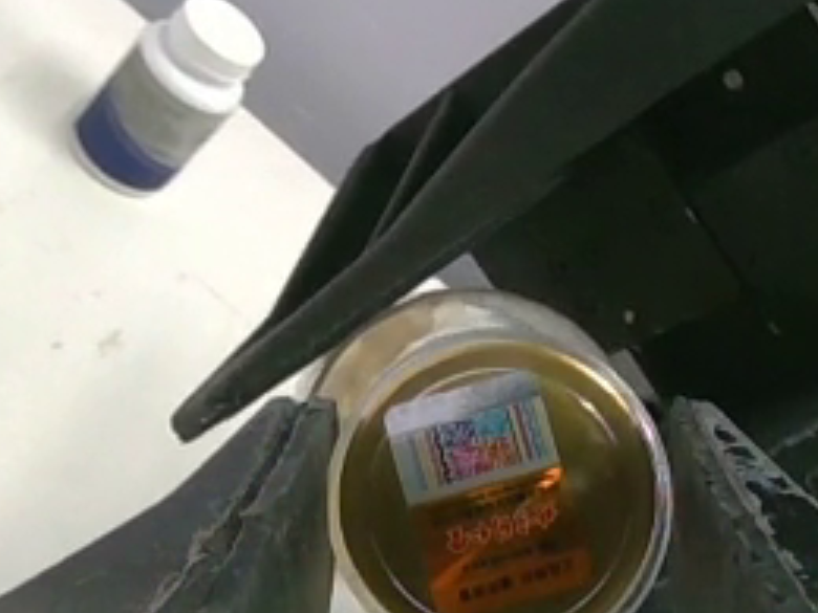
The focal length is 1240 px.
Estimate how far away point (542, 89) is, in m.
0.188
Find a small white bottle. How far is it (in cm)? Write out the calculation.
Location: (165, 102)
Edge pixels: (93, 172), (241, 14)
Size in the image = √((241 - 93)² + (172 - 14)²) = 216 px
Physical size ≈ 9.5 cm
Depth = focal length × physical size / size in the image = 1240 × 9.5 / 216 = 54.5 cm
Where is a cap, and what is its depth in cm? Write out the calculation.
Location: (212, 39)
Edge pixels: (175, 15), (253, 67)
Size in the image = √((253 - 175)² + (67 - 15)²) = 94 px
Physical size ≈ 3.8 cm
Depth = focal length × physical size / size in the image = 1240 × 3.8 / 94 = 50.1 cm
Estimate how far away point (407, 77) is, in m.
0.686
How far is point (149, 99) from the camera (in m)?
0.517
